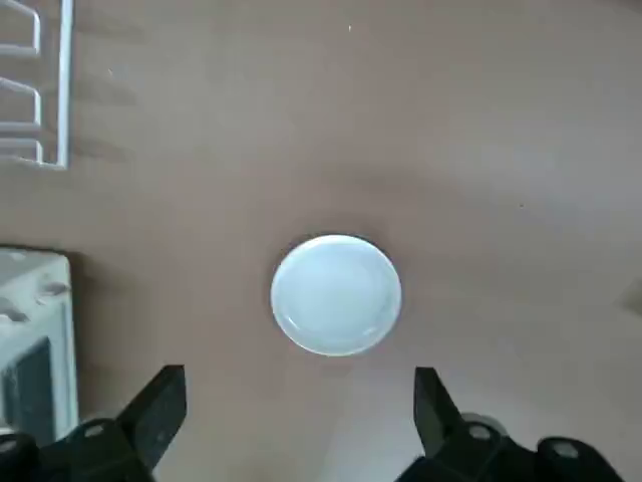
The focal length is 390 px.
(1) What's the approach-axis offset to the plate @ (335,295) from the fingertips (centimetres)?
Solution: 41
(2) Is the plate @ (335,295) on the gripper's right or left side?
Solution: right
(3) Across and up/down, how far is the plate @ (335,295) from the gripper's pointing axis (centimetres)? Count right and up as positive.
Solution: [2, -7]
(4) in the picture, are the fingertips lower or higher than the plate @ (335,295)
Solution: lower
